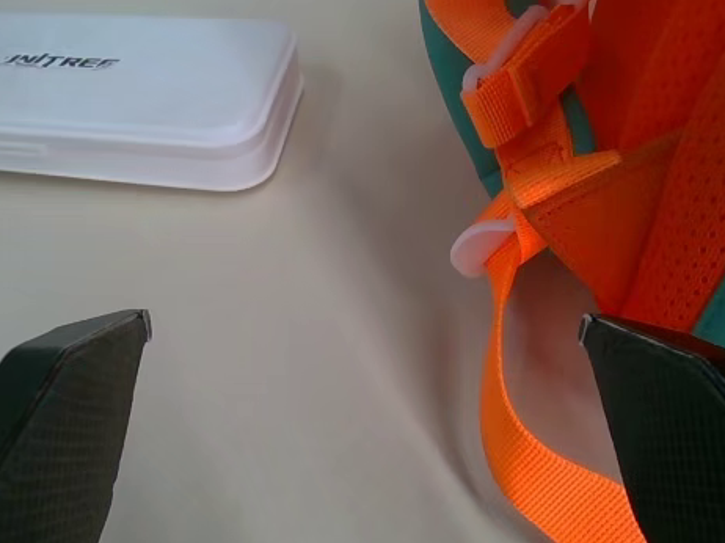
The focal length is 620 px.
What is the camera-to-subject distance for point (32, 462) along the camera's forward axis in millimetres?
60

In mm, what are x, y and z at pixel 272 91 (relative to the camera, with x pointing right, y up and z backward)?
(-34, 66, -230)

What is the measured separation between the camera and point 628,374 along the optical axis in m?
0.089

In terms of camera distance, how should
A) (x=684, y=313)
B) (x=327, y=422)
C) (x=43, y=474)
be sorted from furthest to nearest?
(x=327, y=422), (x=684, y=313), (x=43, y=474)

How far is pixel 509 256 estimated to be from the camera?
164 millimetres

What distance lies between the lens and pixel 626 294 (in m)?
0.145

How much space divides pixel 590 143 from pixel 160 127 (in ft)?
0.461

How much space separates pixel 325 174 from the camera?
241mm

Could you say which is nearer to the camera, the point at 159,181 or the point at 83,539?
the point at 83,539

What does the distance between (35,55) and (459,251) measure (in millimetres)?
191

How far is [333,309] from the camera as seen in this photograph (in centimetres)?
19.5

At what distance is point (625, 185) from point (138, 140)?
6.23 inches

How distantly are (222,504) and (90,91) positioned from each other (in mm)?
162

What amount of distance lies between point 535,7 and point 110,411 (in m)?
0.146

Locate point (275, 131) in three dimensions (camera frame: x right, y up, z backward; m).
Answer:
(-0.033, 0.053, -0.232)

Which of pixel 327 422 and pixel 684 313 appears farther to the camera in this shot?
pixel 327 422

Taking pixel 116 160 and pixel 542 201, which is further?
pixel 116 160

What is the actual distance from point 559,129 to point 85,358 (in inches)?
5.18

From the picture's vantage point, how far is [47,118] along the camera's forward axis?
0.714 feet

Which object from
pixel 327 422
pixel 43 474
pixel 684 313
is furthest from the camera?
pixel 327 422

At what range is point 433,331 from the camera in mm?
188

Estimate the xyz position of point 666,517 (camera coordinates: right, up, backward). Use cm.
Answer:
(3.8, -3.1, -7.8)

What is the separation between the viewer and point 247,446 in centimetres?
16.2
